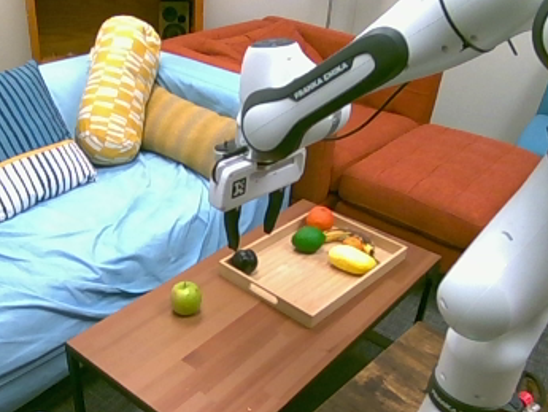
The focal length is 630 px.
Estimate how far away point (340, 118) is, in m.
0.928
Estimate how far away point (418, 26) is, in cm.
72.9
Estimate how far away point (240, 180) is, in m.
1.032
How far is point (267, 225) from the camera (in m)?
1.166
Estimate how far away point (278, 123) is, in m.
0.850
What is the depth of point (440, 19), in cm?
71.4
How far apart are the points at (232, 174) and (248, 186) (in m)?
0.053
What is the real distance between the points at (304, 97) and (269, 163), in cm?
22.4
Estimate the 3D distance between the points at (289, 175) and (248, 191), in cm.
10.2
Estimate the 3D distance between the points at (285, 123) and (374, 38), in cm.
15.5
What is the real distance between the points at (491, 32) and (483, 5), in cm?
3.8
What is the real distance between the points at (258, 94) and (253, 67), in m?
0.098
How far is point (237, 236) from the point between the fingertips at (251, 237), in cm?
5.8
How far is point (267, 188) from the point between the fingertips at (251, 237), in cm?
10.8
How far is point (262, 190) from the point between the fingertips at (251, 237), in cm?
10.8
